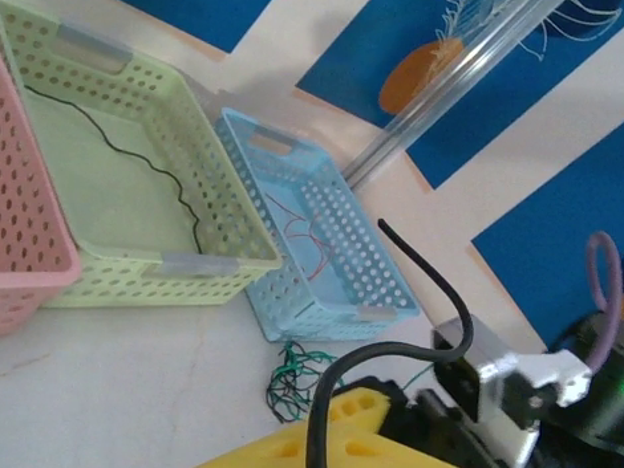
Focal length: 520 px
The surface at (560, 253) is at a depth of 77.3 centimeters.
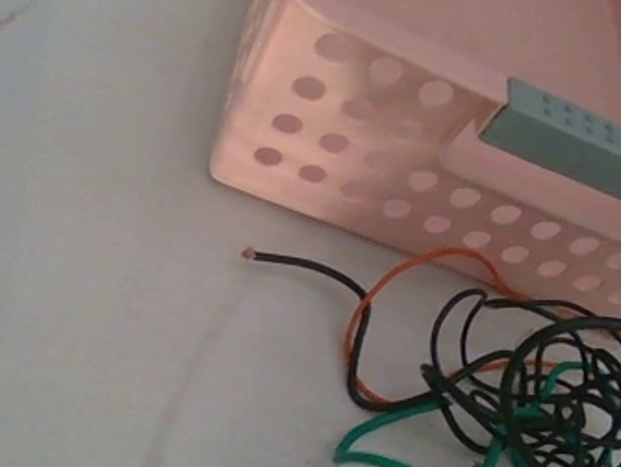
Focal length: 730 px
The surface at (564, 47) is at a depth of 37.2 centimeters.
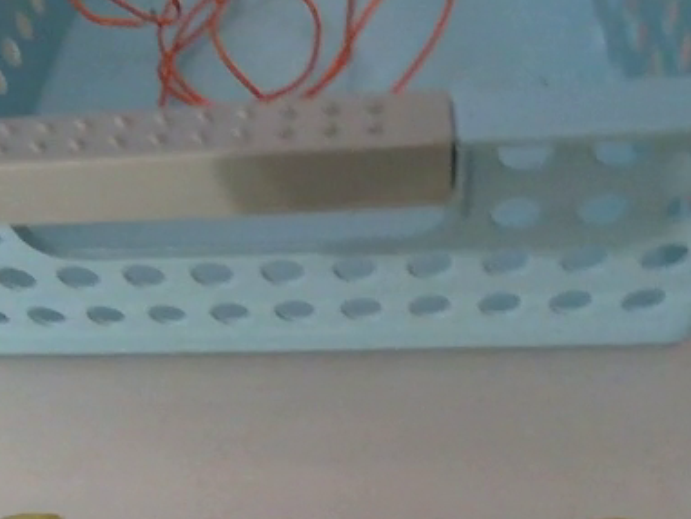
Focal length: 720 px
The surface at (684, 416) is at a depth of 15.6 centimeters.
